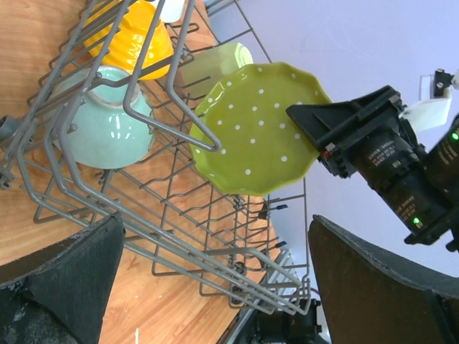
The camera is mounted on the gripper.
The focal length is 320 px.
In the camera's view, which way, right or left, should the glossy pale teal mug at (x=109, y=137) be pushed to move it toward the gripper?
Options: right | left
right
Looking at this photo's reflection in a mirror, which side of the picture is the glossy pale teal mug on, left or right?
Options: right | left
right
